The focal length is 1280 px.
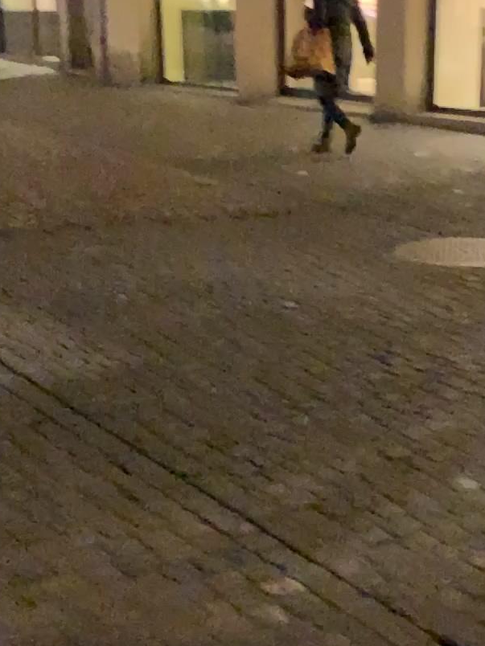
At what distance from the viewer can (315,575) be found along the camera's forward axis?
2.93m

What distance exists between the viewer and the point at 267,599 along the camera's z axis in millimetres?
2808

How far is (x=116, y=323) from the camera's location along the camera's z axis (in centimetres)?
503

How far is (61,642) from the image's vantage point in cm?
261

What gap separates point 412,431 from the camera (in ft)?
12.5

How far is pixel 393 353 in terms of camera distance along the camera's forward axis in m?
4.56

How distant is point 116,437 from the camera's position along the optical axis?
3.83 m
